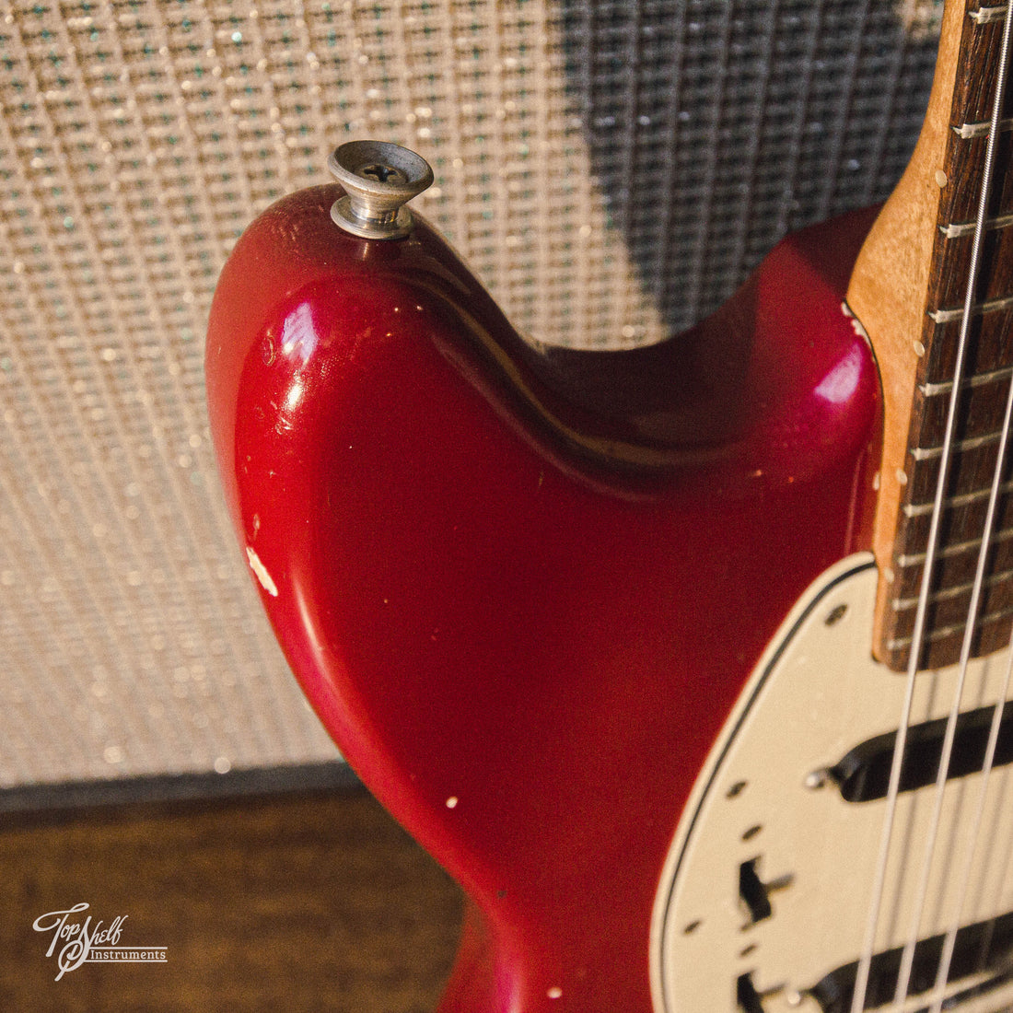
I'd like the distance from the camera to the fret wire at 956,447. I need it in centimeters.
25.1
